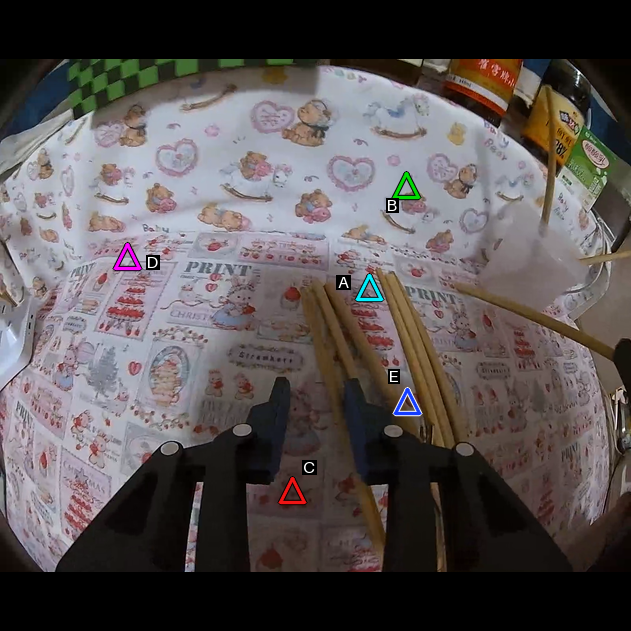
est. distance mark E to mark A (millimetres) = 89
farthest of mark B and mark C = mark B
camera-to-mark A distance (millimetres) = 181
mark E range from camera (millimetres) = 135
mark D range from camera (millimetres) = 170
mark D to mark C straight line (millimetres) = 229
